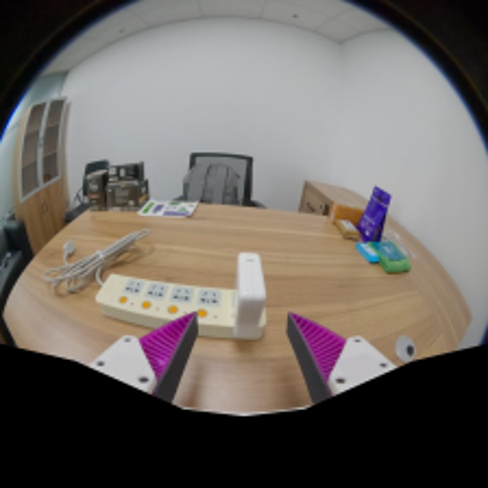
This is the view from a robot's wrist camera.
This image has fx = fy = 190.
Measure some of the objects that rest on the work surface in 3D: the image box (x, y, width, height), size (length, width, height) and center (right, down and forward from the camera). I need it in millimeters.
- white power strip: [96, 253, 170, 87]; [250, 80, 115]; [-100, 67, 232] mm

